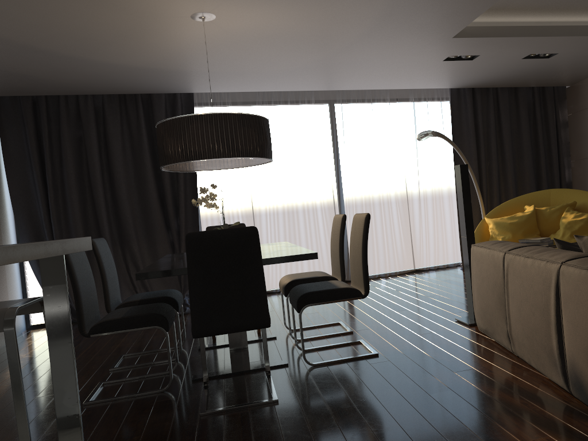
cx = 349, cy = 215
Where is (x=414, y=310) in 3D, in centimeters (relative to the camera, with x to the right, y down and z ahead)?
(61, 89, 472)

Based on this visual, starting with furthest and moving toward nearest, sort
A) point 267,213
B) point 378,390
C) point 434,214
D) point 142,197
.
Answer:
point 434,214, point 267,213, point 142,197, point 378,390

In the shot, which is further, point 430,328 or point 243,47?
point 243,47

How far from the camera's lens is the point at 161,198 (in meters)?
6.05

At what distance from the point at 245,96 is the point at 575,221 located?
418cm

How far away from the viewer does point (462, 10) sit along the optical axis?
4042 millimetres

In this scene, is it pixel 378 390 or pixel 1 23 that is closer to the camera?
pixel 378 390

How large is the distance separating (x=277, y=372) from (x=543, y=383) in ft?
5.27

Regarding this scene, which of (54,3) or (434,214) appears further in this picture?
(434,214)

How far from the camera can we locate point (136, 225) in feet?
19.2

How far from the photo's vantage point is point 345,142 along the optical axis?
22.7ft

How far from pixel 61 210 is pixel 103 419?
11.8ft

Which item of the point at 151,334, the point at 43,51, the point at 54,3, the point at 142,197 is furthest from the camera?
the point at 142,197

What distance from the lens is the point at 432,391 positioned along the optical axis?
2.67 m

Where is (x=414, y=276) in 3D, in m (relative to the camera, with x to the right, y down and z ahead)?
(0.88, 0.83, 6.86)

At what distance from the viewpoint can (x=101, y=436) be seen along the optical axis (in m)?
2.50

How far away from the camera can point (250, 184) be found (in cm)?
645

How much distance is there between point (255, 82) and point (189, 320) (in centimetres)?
267

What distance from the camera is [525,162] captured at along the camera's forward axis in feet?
24.3

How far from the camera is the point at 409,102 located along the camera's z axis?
7.24 m

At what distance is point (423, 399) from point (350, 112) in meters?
4.99

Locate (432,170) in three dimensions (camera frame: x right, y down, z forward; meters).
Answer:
(1.19, -0.65, 7.28)

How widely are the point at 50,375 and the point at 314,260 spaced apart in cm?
355
